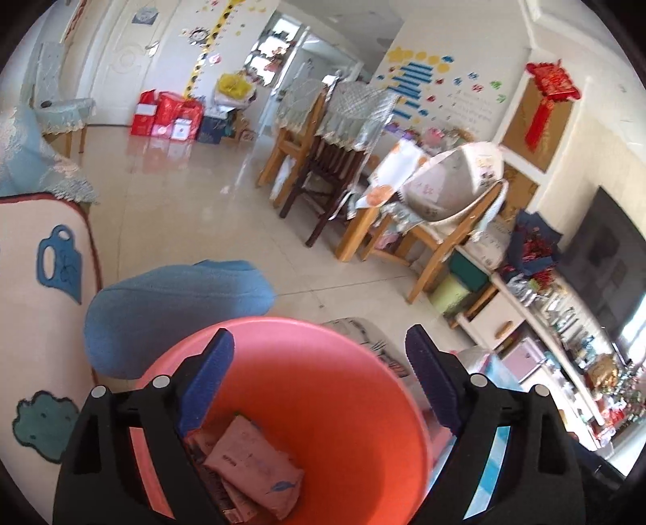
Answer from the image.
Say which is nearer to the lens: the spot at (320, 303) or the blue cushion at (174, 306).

The blue cushion at (174, 306).

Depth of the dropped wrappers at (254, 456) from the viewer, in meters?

0.230 meters.

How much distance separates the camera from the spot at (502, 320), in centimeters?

114.1 centimeters.

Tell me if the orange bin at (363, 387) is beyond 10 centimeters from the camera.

Yes.

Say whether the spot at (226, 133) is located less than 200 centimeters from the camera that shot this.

No.

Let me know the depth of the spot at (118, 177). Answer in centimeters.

112.1 centimeters.

